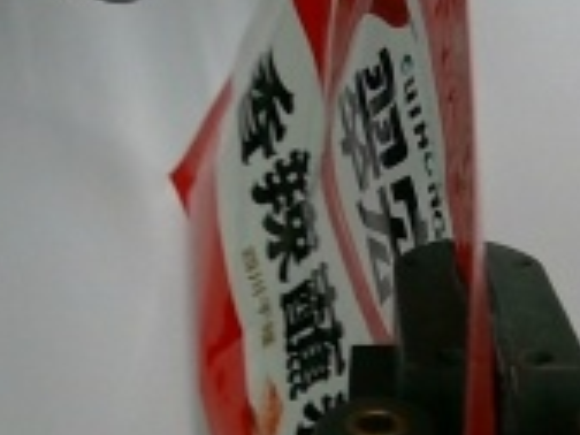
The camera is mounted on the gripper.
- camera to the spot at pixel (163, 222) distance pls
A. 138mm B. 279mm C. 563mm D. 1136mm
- B
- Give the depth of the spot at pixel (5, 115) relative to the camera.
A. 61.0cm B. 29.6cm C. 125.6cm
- B
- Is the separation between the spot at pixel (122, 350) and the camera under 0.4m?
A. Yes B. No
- A
